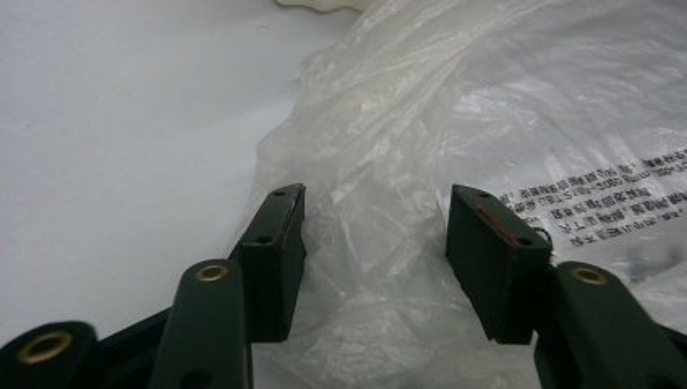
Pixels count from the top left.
Query: Tell me if the spot at [290, 167] is nearer to the camera than 240 mm. (Y/N)
Result: Y
Query: Can you see the bag? (Y/N)
Result: Y
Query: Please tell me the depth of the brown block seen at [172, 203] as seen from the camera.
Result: I'd need a view that shows the brown block, and this one doesn't.
